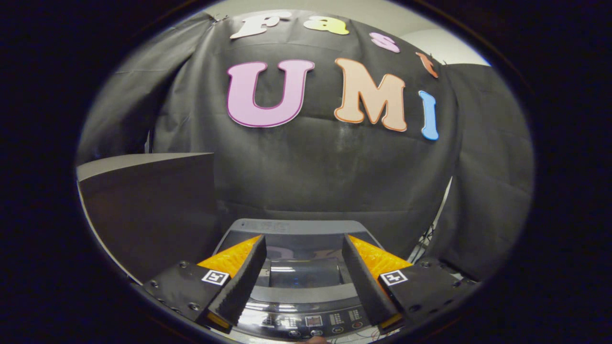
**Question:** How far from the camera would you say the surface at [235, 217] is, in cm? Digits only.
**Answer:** 54.6

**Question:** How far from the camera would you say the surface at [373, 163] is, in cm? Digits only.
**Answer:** 53.6

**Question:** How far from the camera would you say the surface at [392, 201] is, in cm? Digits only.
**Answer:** 59.3

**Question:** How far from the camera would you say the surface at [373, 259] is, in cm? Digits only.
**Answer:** 9.5

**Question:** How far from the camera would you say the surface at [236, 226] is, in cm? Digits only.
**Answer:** 38.3

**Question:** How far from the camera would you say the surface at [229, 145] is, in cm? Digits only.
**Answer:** 45.5

